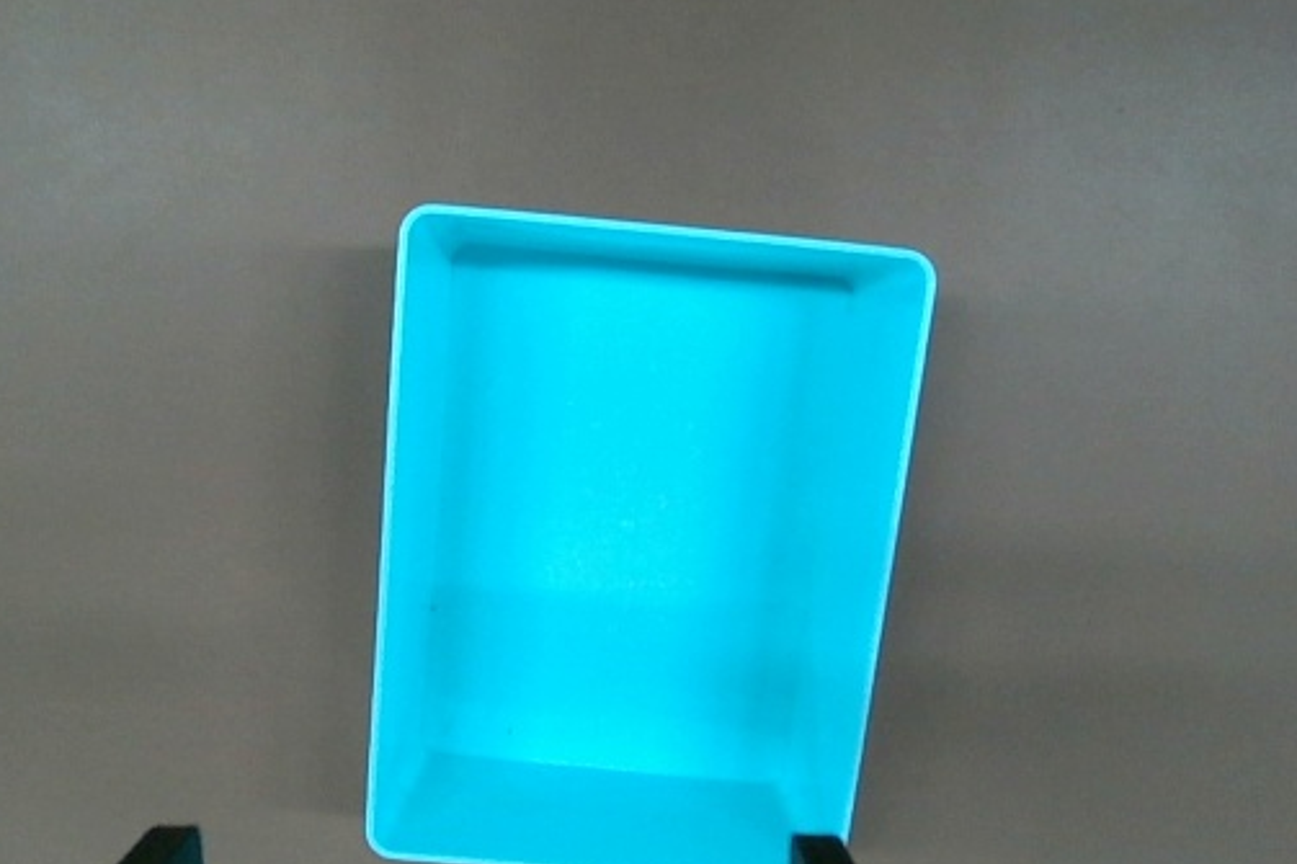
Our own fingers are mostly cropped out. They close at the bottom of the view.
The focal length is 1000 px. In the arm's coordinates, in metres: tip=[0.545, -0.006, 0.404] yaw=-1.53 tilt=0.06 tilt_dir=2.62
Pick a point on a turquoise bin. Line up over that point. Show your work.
Turquoise bin: at (653, 421)
Spot straight below the gripper: (566, 481)
Error right in the picture ≈ 0.048 m
Error up in the picture ≈ 0.034 m
Picture right, in the arm's axes = (cos(yaw), sin(yaw)) = (cos(-1.53), sin(-1.53)) = (0.041, -0.999)
Picture up, in the arm's axes = (-sin(yaw), cos(yaw)) = (0.999, 0.041)
Move = error right × picture right + error up × picture up = 0.048 × (0.041, -0.999) + 0.034 × (0.999, 0.041) = (0.036, -0.047) m
New position = tip + move = (0.545, -0.006) + (0.036, -0.047) = (0.581, -0.053) m
Distance to move = √(0.036² + (-0.047)²) = 0.059 m
Lined up already (within 0.02 m)? 0.059 ≥ 0.02, so no
